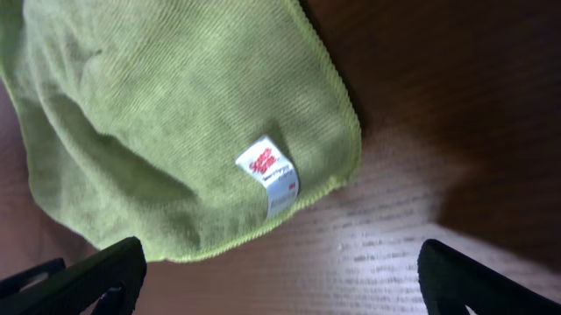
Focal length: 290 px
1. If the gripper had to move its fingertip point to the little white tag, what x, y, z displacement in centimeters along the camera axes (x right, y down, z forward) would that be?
(-0.7, -3.2, 3.7)
